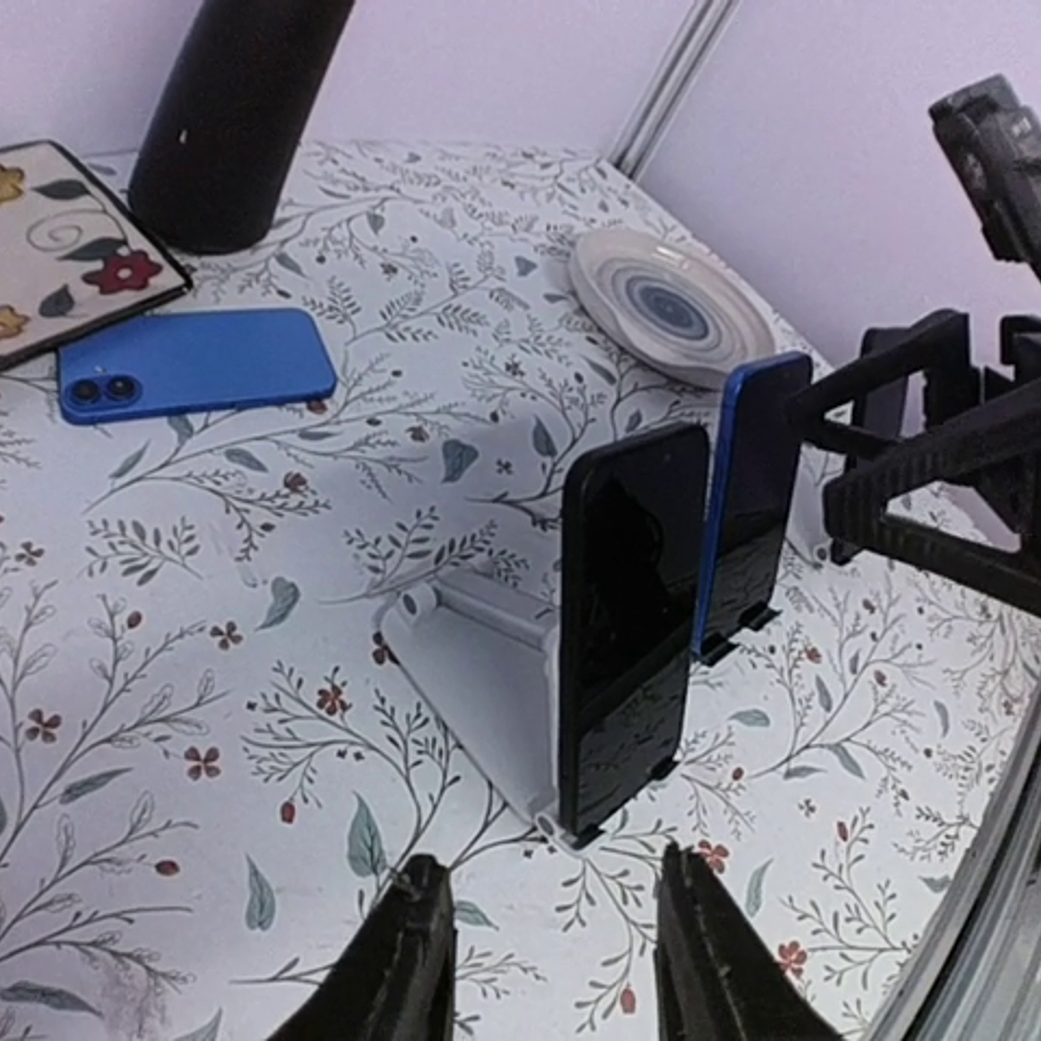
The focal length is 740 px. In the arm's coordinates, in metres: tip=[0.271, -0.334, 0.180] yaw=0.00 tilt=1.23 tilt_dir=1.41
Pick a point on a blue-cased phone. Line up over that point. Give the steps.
Blue-cased phone: pixel (757, 445)
Where the gripper would land: (341, 980)
Error right in the picture ≈ 0.126 m
Error up in the picture ≈ 0.213 m
Picture right, in the arm's axes = (cos(yaw), sin(yaw)) = (cos(0.00), sin(0.00)) = (1.000, 0.000)
Picture up, in the arm's axes = (-sin(yaw), cos(yaw)) = (0.000, 1.000)
Move = error right · picture right + error up · picture up = 0.126 · (1.000, 0.000) + 0.213 · (0.000, 1.000) = (0.126, 0.213) m
Target = tip + move = (0.271, -0.334) + (0.126, 0.213) = (0.397, -0.121) m
Length of the move = √(0.126² + 0.213²) = 0.247 m
Lined up already (within 0.02 m)? 0.247 ≥ 0.02, so no
